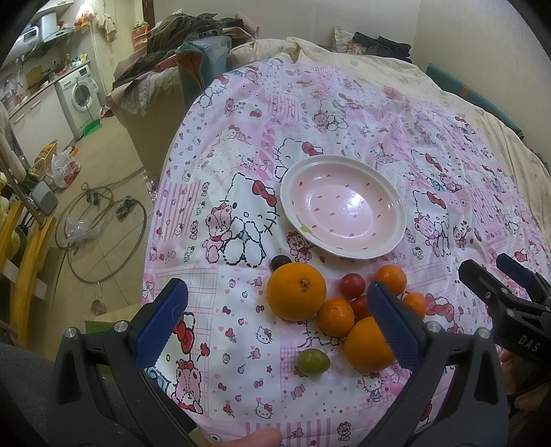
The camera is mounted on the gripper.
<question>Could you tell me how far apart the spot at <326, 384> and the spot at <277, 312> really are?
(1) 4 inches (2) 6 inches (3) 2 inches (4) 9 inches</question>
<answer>1</answer>
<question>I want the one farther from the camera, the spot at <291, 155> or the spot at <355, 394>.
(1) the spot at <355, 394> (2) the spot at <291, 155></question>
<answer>2</answer>
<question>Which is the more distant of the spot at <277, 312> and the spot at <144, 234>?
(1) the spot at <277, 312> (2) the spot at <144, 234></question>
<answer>2</answer>
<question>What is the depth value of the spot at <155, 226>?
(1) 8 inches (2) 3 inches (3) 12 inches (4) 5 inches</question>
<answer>3</answer>
